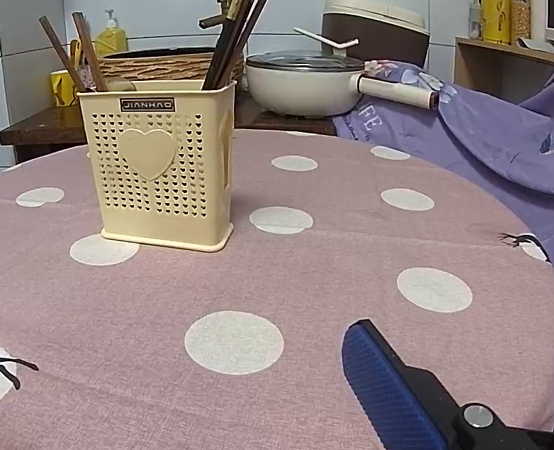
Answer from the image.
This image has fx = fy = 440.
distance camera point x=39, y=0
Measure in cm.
101.2cm.
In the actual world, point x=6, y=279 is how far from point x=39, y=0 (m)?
1.061m.
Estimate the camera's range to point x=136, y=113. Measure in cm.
36.9cm.
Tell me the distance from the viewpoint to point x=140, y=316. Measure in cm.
32.6cm.
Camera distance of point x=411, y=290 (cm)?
37.4cm.
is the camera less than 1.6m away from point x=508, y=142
Yes.
